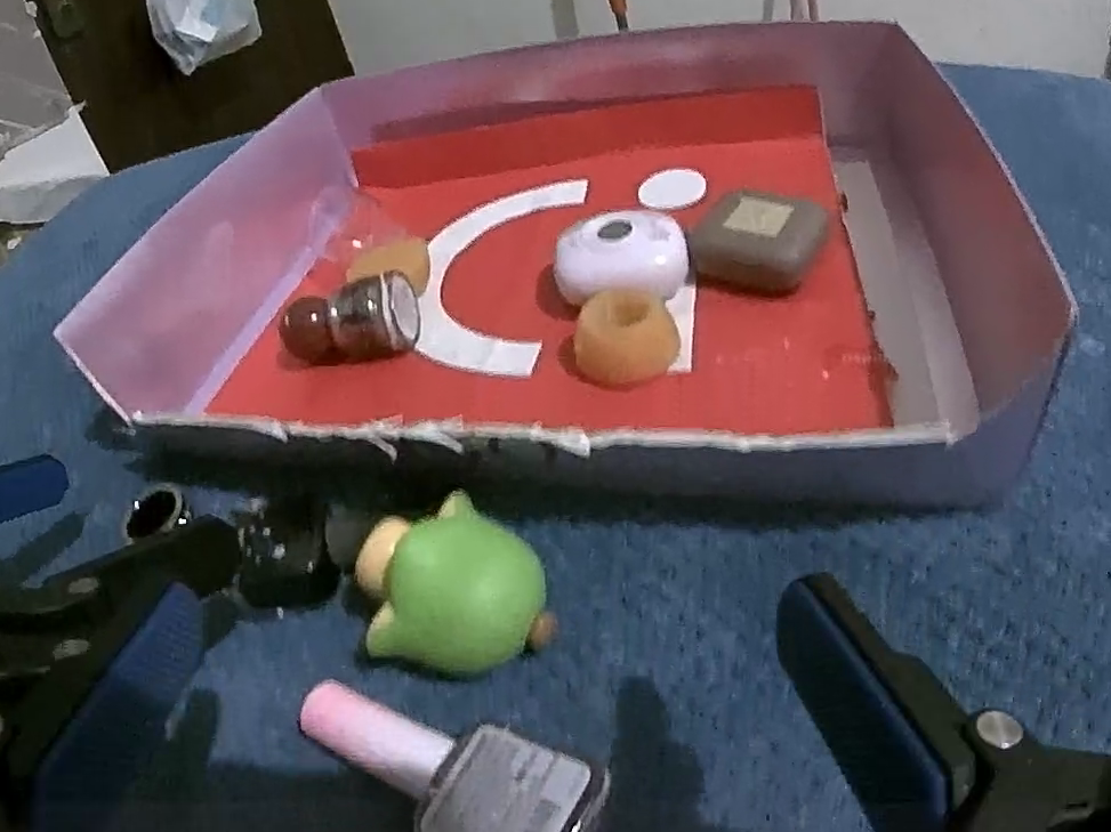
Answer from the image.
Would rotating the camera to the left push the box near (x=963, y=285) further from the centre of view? yes
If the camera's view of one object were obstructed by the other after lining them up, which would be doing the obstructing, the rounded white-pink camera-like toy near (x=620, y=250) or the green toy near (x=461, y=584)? the green toy
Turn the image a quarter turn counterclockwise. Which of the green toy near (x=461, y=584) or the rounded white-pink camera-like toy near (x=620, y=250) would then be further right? the green toy
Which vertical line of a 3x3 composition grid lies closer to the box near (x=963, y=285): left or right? right
